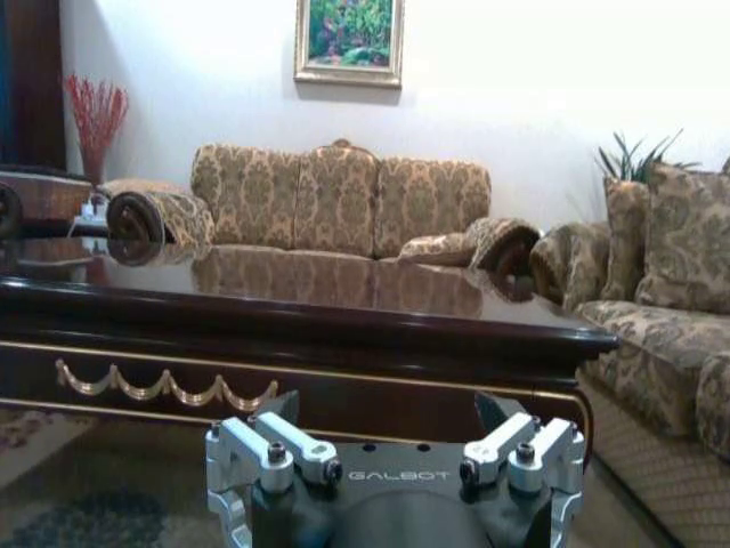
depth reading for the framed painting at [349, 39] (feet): 8.8
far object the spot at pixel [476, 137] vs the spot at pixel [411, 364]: spot at pixel [476, 137]
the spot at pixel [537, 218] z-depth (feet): 8.8
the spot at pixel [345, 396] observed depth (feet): 2.5
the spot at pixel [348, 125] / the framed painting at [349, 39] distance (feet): 1.5
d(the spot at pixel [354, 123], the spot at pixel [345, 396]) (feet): 7.3
